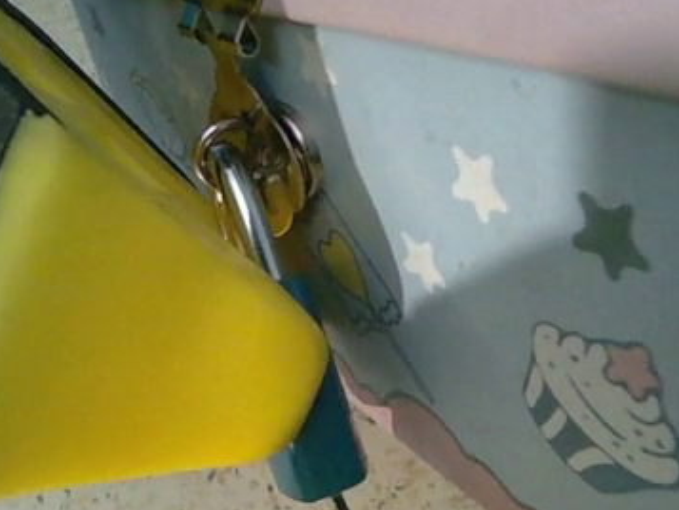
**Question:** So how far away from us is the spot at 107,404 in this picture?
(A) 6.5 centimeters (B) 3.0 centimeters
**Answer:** (A)

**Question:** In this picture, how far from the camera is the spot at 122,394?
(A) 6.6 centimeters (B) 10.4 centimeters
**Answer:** (A)

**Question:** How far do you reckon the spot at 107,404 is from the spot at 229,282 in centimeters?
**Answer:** 1.5 centimeters

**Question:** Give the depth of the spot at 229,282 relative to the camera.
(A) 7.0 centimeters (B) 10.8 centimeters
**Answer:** (A)

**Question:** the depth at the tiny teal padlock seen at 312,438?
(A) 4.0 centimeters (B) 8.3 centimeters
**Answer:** (B)

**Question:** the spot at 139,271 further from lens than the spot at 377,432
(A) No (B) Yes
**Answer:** (A)

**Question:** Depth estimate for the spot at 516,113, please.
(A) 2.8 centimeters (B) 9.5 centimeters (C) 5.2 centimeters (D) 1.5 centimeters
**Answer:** (C)

